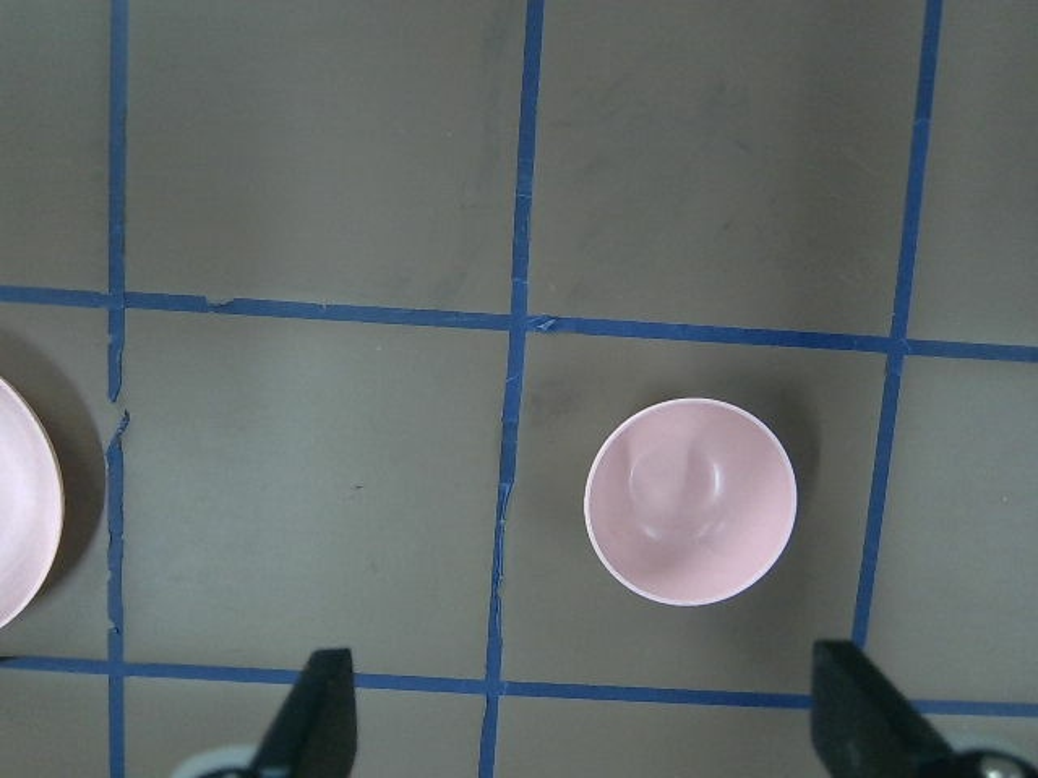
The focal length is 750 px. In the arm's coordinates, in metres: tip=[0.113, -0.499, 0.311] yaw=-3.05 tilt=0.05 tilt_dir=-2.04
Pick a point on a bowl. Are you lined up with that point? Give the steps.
Bowl: pixel (690, 495)
Spot straight below the gripper: (533, 453)
Offset right in the picture ≈ 0.099 m
Offset up in the picture ≈ -0.030 m
Picture right, in the arm's axes = (cos(yaw), sin(yaw)) = (cos(-3.05), sin(-3.05)) = (-0.996, -0.091)
Picture up, in the arm's axes = (-sin(yaw), cos(yaw)) = (0.091, -0.996)
Move = offset right × picture right + offset up × picture up = 0.099 × (-0.996, -0.091) + (-0.030) × (0.091, -0.996) = (-0.101, 0.021) m
New position = tip + move = (0.113, -0.499) + (-0.101, 0.021) = (0.012, -0.478) m
Distance to move = √((-0.101)² + 0.021²) = 0.103 m
Lined up (within 0.02 m)? 0.103 ≥ 0.02, so no
